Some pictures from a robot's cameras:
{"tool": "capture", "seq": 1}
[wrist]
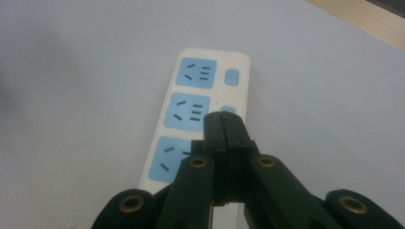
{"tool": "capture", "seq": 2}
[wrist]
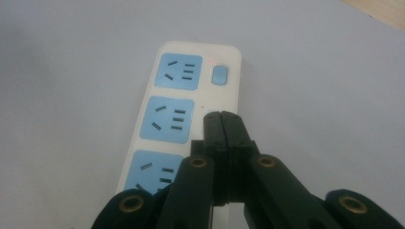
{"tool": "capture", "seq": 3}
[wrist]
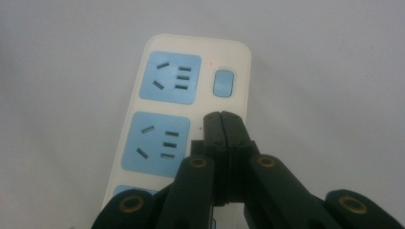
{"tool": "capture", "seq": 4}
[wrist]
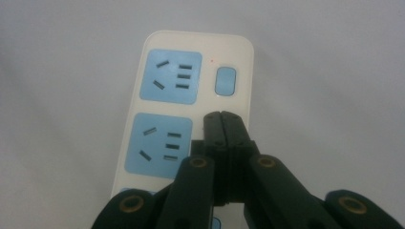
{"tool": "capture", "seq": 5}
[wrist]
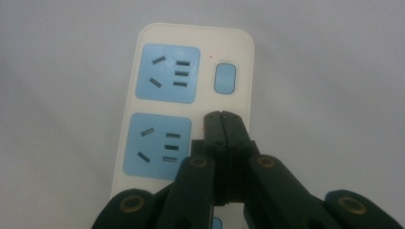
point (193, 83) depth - 4.7 in.
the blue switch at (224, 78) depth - 4.7 in.
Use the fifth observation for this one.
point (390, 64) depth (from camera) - 5.8 in.
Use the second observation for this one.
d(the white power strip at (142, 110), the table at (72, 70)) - 4.4 in.
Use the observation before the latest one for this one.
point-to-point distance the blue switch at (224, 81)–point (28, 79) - 6.2 in.
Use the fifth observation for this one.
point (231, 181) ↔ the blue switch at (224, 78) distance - 2.4 in.
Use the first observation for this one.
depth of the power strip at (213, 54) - 8.1 in.
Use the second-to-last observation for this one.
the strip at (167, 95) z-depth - 4.8 in.
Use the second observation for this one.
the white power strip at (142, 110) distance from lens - 6.0 in.
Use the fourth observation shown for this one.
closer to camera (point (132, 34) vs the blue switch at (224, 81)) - The blue switch at (224, 81).
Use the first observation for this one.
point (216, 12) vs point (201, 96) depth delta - 3.9 in.
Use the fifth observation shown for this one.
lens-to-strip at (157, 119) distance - 4.5 in.
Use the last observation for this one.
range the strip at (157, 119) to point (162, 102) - 0.4 in.
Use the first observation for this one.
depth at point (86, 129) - 8.0 in.
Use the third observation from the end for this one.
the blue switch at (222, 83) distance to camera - 5.0 in.
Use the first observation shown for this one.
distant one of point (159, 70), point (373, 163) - Point (159, 70).
